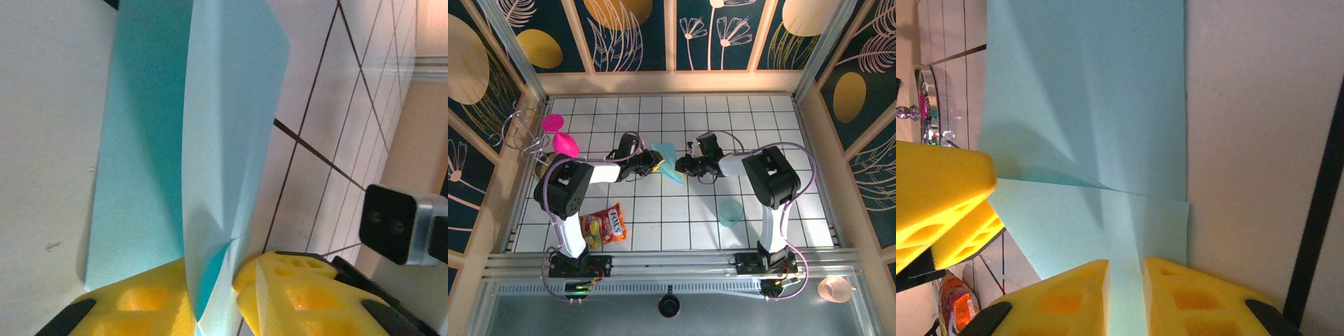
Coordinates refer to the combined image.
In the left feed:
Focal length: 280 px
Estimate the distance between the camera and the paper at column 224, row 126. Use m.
0.121 m
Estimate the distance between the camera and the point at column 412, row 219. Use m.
0.149 m
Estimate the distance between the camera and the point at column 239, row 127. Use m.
0.131 m
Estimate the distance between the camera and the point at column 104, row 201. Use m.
0.086 m
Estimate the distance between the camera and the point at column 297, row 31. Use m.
0.155 m
